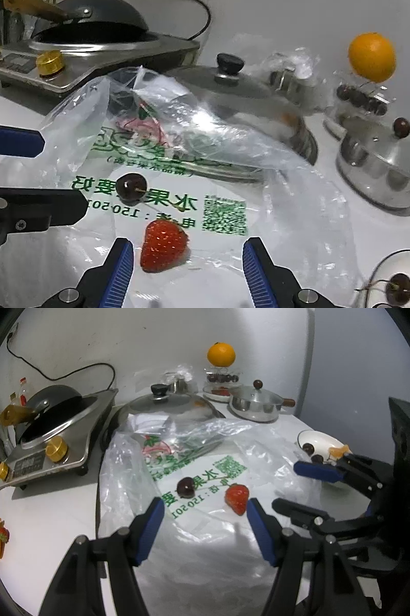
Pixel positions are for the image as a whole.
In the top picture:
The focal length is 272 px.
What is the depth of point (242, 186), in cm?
29.0
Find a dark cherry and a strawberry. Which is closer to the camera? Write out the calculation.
Dark cherry: at (132, 189), depth ≈ 23.7 cm
Strawberry: at (163, 247), depth ≈ 18.4 cm
Compare the depths: 18.4 < 23.7
Closer: strawberry
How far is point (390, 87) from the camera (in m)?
0.470
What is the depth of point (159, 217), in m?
0.236
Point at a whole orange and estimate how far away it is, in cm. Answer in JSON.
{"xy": [372, 56], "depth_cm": 35.0}
